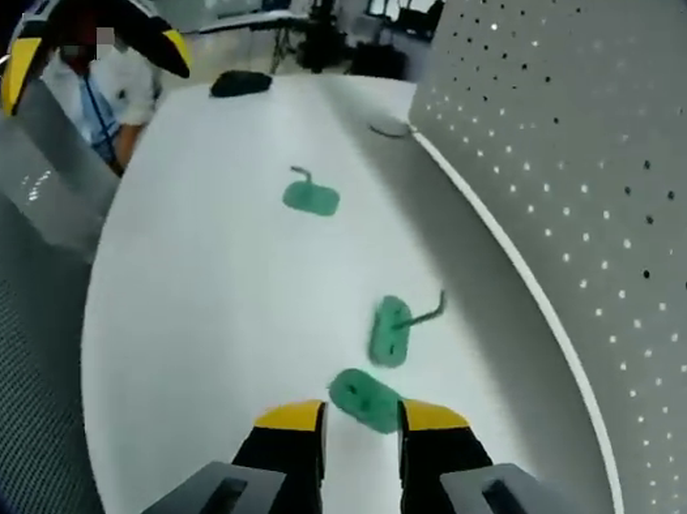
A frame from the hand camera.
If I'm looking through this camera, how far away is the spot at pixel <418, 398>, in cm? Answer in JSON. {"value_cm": 14.1}
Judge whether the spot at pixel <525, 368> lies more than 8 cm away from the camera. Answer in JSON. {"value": true}
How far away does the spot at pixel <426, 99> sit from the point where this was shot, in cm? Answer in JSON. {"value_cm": 29.2}
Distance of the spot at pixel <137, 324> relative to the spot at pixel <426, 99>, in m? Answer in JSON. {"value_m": 0.366}
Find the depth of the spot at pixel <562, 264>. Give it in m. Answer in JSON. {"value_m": 0.171}
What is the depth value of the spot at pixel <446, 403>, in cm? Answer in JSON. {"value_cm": 14.1}
